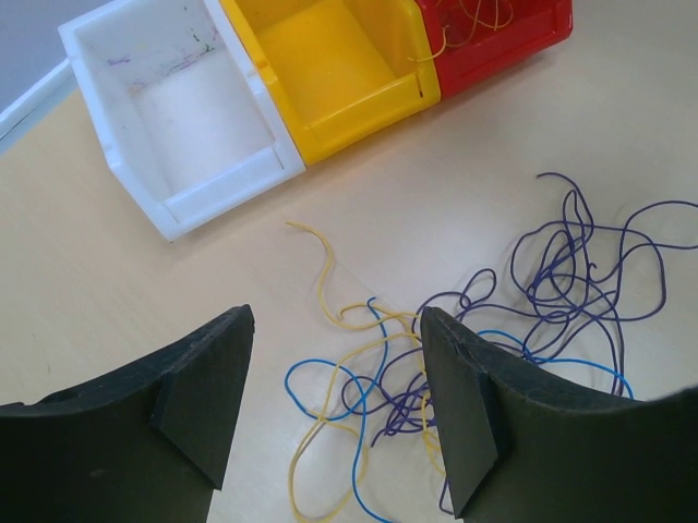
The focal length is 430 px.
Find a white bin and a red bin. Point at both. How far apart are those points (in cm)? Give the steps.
White bin: pixel (192, 133), depth ≈ 37.8 cm
Red bin: pixel (478, 37), depth ≈ 32.8 cm
Gap in the image plane ≈ 24.7 cm
Depth gap = 37.8 - 32.8 = 5.0 cm
Total distance = sqrt(gap in the image plane^2 + depth gap^2) = sqrt(24.7^2 + 5.0^2) = 25.2 cm
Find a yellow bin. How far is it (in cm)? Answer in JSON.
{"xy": [345, 65], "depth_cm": 37.9}
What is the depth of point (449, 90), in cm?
33.3
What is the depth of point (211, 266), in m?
0.35
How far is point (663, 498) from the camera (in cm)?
4.0
